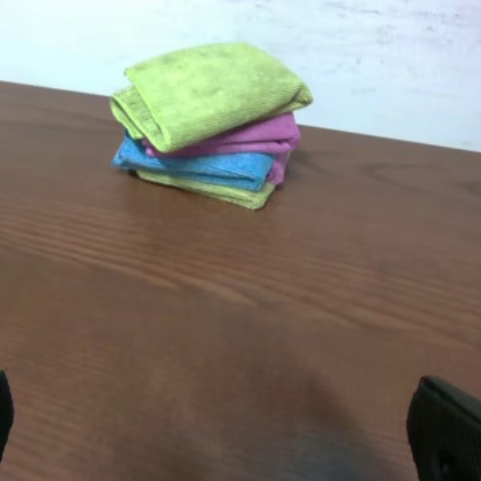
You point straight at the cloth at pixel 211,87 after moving 0.4 centimeters to the right and 2.4 centimeters up.
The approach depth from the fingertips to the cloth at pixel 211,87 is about 34.5 centimeters.
